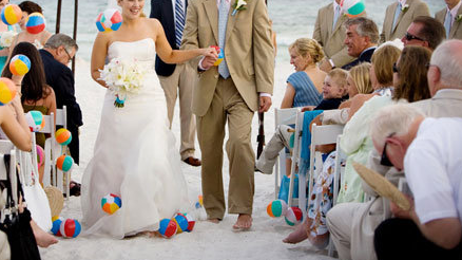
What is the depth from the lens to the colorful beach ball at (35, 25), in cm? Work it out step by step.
Edges: (35, 12), (35, 34)
Actual size parallel to the image plane ≈ 19.7 cm
Size in pixels = 34 − 12 = 22 px
Focal length ≈ 640 px
Depth = focal length × actual size ÷ size in pixels = 640 × 19.7 ÷ 22 = 573.1 cm
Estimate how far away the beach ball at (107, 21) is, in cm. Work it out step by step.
Edges: (95, 20), (122, 20)
Actual size parallel to the image plane ≈ 23.3 cm
Size in pixels = 122 − 95 = 27 px
Depth = focal length × actual size ÷ size in pixels = 640 × 23.3 ÷ 27 = 552.3 cm
